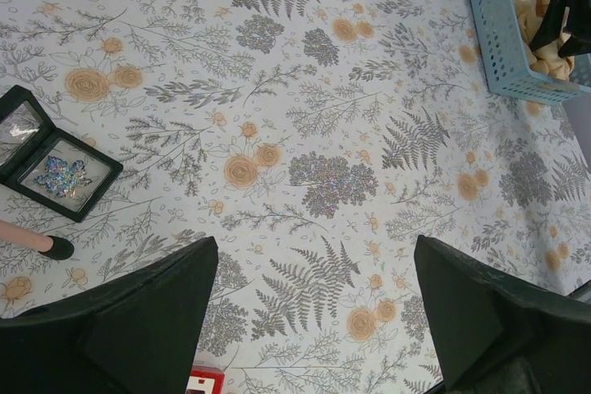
Question: Does the gripper undershoot the open black case at pixel (3, 156) with its fingertips when it advances 92 millimeters in its pointing direction? Answer in JSON.
Answer: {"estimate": true}

Question: Is the end effector positioned to the left of the open black case at pixel (3, 156)? Answer in JSON.
Answer: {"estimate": false}

Question: To be horizontally centred in the wrist-camera photo, does the brooch at pixel (56, 173) need to move right or left? Answer in JSON.
Answer: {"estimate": "right"}

